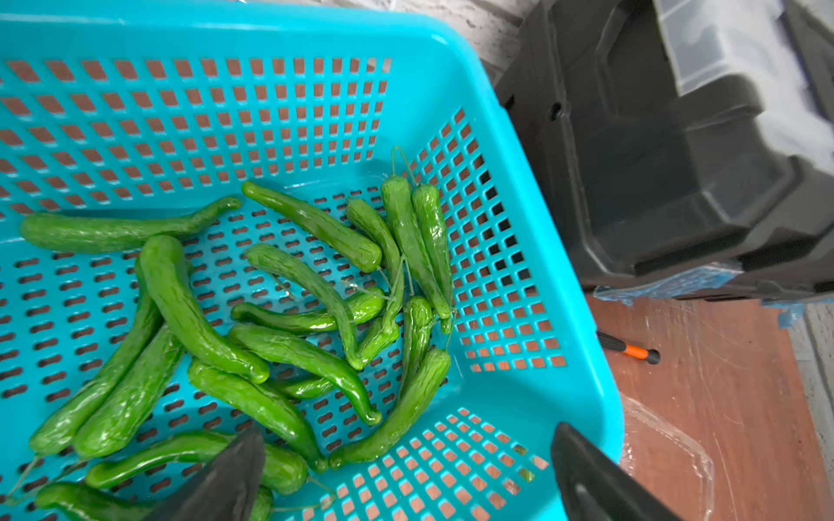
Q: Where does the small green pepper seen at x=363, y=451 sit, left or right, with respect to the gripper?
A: left
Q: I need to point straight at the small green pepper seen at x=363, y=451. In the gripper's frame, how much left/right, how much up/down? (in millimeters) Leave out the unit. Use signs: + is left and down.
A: (+31, +93)
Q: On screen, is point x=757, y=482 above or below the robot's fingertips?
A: below
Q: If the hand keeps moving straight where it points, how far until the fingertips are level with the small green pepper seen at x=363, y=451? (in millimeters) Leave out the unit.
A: 52
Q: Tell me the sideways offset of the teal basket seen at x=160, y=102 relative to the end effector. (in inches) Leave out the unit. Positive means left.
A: +4.9
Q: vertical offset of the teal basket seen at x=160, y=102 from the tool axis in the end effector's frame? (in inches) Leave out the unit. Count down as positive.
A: -3.6
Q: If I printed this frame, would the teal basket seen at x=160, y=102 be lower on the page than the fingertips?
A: no
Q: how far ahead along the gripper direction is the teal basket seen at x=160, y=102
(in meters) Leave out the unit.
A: 0.099
